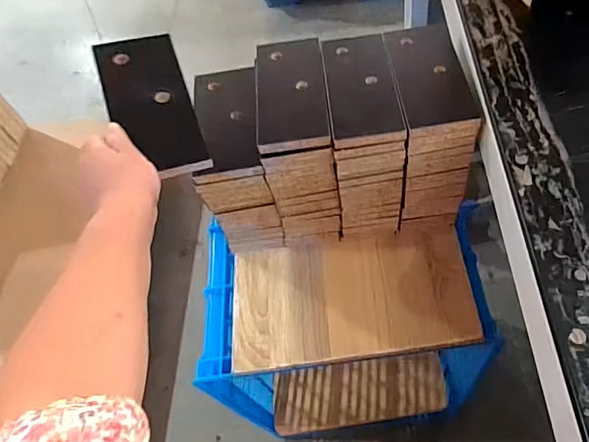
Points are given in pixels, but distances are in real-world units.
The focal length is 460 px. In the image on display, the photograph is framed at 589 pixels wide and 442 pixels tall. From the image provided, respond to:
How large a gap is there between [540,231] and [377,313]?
0.31 m

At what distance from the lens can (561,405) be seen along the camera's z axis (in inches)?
14.58

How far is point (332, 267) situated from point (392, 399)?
48.9 centimetres

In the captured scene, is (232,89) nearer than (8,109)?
Yes

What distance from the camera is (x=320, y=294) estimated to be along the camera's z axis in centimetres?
72.7

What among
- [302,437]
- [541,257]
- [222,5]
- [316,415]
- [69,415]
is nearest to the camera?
[69,415]

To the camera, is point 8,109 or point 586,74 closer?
point 586,74

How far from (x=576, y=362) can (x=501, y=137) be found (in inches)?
10.14

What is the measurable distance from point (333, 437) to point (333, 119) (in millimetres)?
966

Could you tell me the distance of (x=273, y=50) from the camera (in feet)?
2.25

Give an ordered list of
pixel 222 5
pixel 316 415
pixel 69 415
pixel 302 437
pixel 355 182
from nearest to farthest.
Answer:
pixel 69 415 < pixel 355 182 < pixel 316 415 < pixel 302 437 < pixel 222 5

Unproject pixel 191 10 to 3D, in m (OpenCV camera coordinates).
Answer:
(-0.526, -1.134, 2.642)

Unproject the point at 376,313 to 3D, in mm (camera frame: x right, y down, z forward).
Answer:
(128, 141, 690)

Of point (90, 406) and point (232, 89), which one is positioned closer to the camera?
point (90, 406)

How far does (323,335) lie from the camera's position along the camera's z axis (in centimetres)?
68.8

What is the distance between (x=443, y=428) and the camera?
1121 millimetres

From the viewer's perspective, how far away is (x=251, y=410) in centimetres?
99.7

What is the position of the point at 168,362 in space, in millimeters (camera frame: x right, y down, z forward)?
(-362, 425, 1446)

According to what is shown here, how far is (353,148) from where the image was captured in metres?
0.57

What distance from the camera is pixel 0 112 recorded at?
1.93 m

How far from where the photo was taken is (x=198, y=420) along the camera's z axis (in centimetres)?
131.3

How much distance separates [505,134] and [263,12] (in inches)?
89.60

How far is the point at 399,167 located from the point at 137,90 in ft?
1.10
